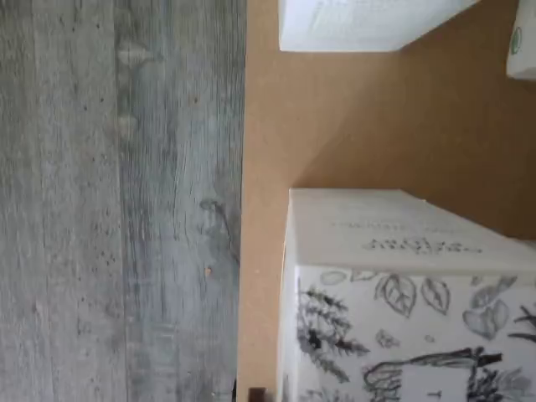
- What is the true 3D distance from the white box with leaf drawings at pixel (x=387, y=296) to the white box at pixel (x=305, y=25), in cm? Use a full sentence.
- The white box with leaf drawings at pixel (x=387, y=296) and the white box at pixel (x=305, y=25) sit about 13.6 cm from each other.
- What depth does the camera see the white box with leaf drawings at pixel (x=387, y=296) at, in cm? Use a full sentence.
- Relative to the camera, the white box with leaf drawings at pixel (x=387, y=296) sits at a depth of 11.2 cm.
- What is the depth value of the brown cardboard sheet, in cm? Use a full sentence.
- Seen from the camera, the brown cardboard sheet lies at a depth of 28.7 cm.
